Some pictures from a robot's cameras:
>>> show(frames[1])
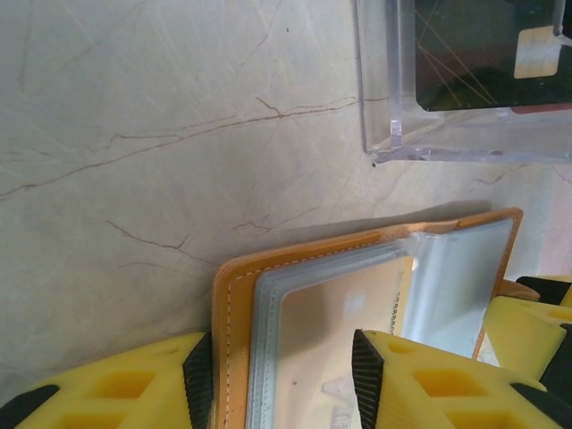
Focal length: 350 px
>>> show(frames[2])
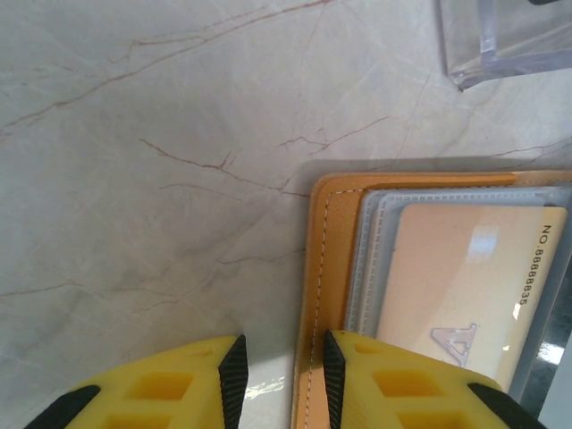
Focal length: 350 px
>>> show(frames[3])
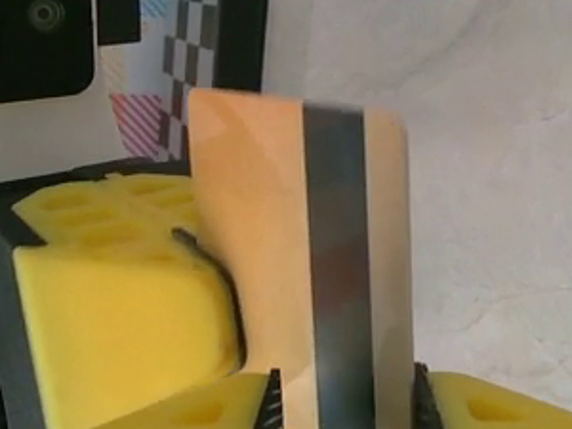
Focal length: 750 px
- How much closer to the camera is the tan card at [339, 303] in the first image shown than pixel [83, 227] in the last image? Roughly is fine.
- 4 cm
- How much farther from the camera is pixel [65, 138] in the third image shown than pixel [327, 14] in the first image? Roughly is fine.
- 10 cm
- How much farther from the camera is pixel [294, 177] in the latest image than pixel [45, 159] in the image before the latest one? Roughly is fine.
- 3 cm
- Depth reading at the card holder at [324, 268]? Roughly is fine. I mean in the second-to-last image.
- 9 cm
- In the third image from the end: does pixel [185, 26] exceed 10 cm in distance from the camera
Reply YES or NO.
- NO
